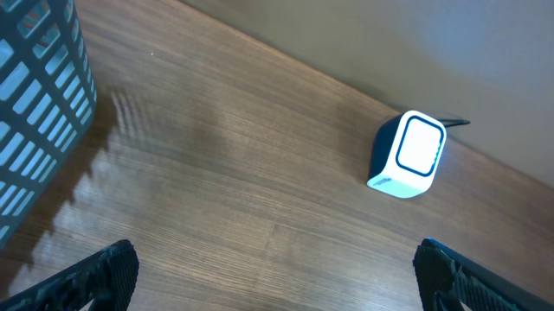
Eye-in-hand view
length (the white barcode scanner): 14.2 cm.
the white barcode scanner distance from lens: 42.6 cm.
